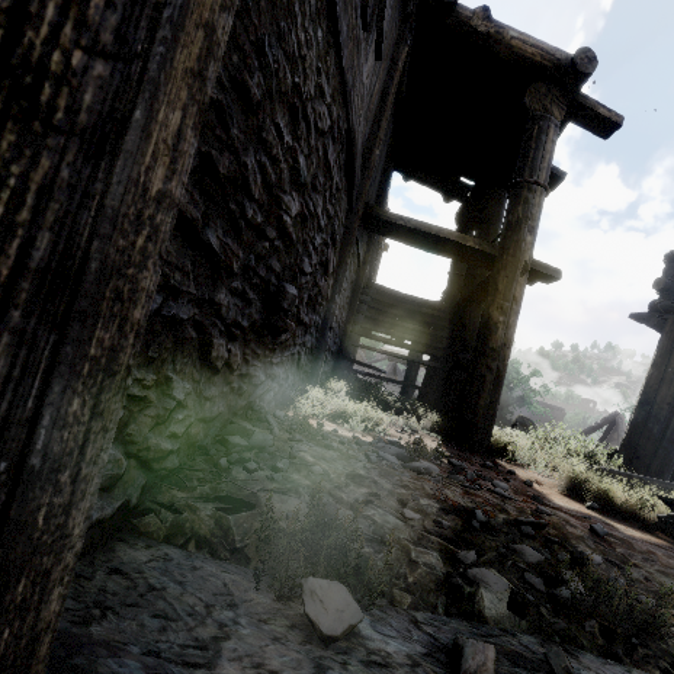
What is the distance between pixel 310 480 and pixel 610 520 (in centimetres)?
238

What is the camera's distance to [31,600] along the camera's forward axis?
596mm

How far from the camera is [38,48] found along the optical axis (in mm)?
475

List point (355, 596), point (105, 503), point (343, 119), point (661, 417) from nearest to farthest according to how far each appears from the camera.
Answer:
point (105, 503)
point (355, 596)
point (343, 119)
point (661, 417)

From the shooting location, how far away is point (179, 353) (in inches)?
66.5

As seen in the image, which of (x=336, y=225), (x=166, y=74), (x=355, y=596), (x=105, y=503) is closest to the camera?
(x=166, y=74)

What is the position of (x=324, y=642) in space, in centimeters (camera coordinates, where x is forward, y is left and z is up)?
(121, 3, -82)

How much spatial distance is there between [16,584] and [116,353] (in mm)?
305

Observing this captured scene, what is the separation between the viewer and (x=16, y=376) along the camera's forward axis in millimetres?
493

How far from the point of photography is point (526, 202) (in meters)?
5.70

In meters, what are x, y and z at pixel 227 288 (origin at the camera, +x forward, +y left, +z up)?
(2.01, 0.47, 0.20)

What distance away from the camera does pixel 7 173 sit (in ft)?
1.53

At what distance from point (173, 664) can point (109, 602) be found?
0.28 meters

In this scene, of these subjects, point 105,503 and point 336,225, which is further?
point 336,225

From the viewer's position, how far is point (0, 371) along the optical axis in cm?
48

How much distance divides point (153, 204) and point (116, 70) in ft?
0.58

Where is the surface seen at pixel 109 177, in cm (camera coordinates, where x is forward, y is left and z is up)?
(55, 26, 18)

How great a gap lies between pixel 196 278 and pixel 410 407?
19.3ft

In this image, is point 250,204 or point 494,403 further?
point 494,403

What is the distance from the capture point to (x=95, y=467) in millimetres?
688

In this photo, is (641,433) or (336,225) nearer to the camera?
(336,225)

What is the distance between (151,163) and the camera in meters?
0.65

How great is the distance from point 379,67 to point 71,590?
18.0 feet
